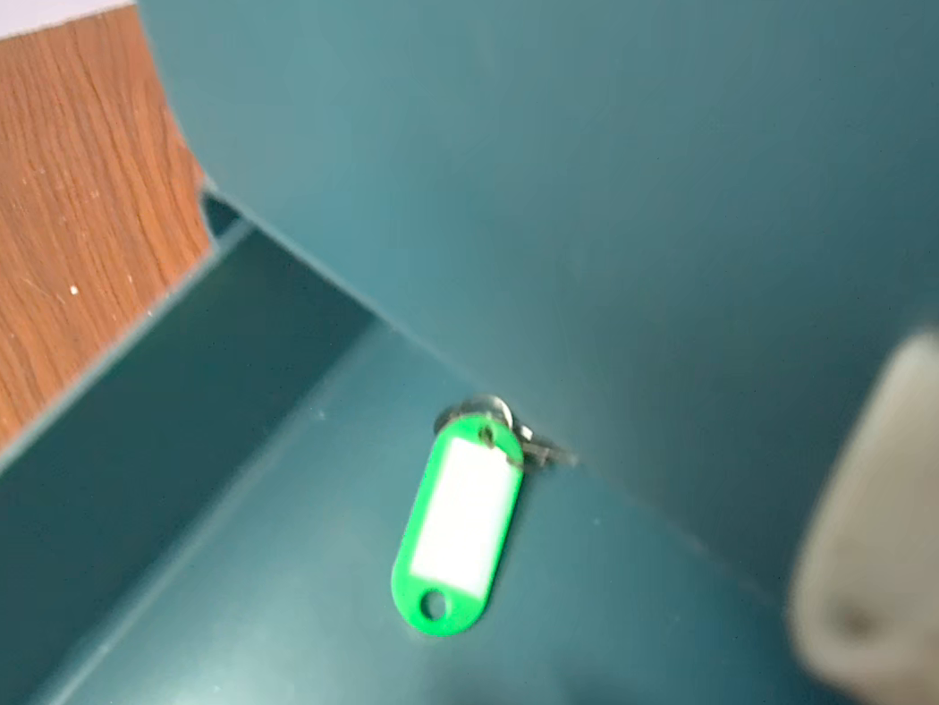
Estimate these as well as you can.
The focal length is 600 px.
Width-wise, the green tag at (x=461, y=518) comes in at 2.3 cm.
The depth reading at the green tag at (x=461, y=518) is 14.8 cm.
